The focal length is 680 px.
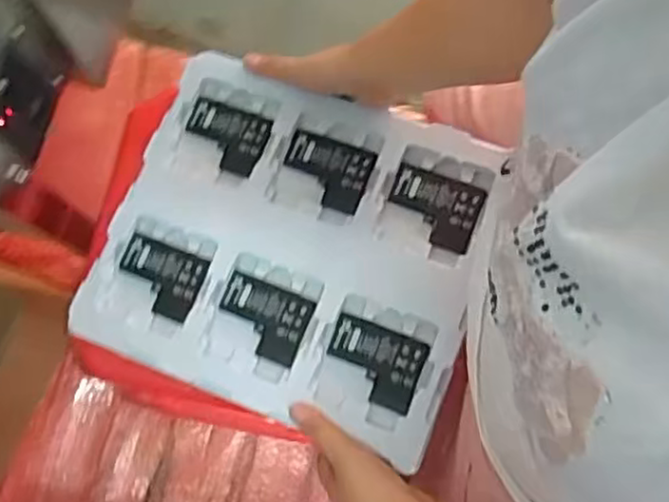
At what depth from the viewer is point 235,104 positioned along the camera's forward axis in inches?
24.47

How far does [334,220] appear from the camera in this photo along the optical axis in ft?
1.90

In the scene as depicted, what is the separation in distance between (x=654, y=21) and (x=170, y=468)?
1.02 meters

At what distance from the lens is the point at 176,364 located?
1.853ft

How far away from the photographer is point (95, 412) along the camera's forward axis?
1.05m

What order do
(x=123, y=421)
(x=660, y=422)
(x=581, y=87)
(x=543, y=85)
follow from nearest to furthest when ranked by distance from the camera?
(x=660, y=422)
(x=581, y=87)
(x=543, y=85)
(x=123, y=421)

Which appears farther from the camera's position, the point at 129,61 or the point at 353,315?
the point at 129,61

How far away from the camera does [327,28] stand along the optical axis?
1.23 meters

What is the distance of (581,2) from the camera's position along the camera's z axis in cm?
24.0

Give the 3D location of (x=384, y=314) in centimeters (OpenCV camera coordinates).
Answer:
(4.1, 5.2, 55.8)

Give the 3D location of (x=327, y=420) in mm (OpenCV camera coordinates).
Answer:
(-6, 132, 529)

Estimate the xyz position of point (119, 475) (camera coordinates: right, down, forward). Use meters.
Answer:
(-0.337, 0.352, 1.060)

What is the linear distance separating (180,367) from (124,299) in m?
0.08

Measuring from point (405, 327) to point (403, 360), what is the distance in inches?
1.06

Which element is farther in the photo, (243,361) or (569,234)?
(243,361)

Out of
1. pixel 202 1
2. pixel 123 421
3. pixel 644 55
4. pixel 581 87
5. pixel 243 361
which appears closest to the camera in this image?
pixel 644 55

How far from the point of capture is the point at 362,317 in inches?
22.09

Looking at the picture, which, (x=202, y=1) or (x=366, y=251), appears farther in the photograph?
(x=202, y=1)

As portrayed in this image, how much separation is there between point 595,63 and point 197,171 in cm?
42.6

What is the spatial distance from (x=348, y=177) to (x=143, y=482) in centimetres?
71.4

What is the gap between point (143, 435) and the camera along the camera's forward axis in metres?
1.07

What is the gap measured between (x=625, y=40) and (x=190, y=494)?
39.71 inches

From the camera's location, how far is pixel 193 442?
107.7cm
